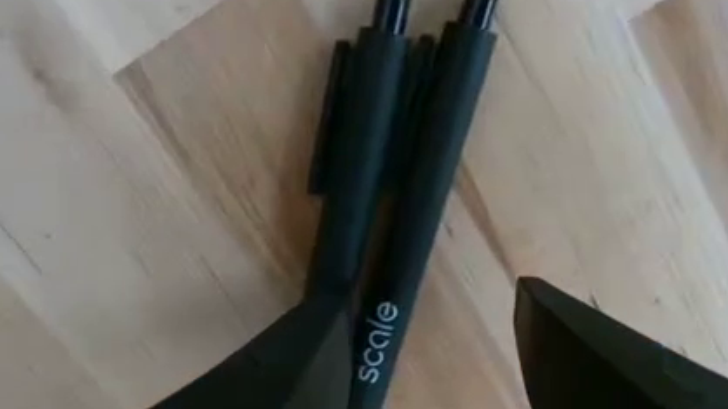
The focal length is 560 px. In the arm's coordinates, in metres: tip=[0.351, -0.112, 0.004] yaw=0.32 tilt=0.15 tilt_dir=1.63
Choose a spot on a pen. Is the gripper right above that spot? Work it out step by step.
Pen: pixel (411, 241)
Spot straight below the gripper: (430, 275)
Offset right in the image ≈ -0.006 m
Offset up in the image ≈ 0.011 m
Image right, in the arm's axes = (cos(yaw), sin(yaw)) = (cos(0.32), sin(0.32)) = (0.949, 0.315)
Image up, in the arm's axes = (-sin(yaw), cos(yaw)) = (-0.315, 0.949)
Move = offset right · image right + offset up · image up = -0.006 · (0.949, 0.315) + 0.011 · (-0.315, 0.949) = (-0.009, 0.009) m
Goal = tip + move = (0.351, -0.112) + (-0.009, 0.009) = (0.342, -0.103) m
Length of the move = √((-0.009)² + 0.009²) = 0.013 m
Lined up (within 0.02 m)? 0.013 < 0.02, so yes
